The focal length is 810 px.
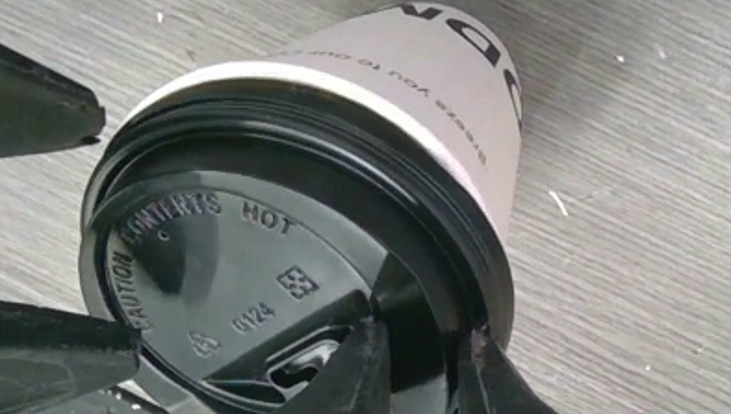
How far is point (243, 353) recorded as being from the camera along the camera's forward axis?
15.7 centimetres

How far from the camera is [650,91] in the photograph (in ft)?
0.761

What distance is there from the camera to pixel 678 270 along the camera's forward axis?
0.254 metres

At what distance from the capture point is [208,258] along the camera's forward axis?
148 millimetres

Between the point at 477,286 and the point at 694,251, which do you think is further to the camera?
the point at 694,251

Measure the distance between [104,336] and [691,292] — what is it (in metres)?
0.189

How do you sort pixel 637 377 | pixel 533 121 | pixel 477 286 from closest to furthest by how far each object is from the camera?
pixel 477 286
pixel 533 121
pixel 637 377

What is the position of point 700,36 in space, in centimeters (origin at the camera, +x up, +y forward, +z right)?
(4.8, 22.1, 9.5)

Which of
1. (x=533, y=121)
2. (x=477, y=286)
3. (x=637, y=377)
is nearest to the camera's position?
(x=477, y=286)

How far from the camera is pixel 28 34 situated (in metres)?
0.294

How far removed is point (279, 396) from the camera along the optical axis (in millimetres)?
160

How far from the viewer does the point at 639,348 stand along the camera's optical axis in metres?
0.271

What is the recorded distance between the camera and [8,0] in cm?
29.1

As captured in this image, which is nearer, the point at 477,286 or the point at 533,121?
the point at 477,286

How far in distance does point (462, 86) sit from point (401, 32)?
0.86 inches

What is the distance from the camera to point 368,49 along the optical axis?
168 millimetres

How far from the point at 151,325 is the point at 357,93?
62 mm

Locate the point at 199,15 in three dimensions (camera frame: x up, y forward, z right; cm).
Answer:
(6.2, 26.9, -5.3)

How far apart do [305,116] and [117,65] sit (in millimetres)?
170

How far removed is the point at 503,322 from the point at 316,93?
0.054 m

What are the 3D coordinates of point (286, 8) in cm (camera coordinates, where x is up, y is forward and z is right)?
(6.2, 25.8, -2.4)

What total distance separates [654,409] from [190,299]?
0.639 ft
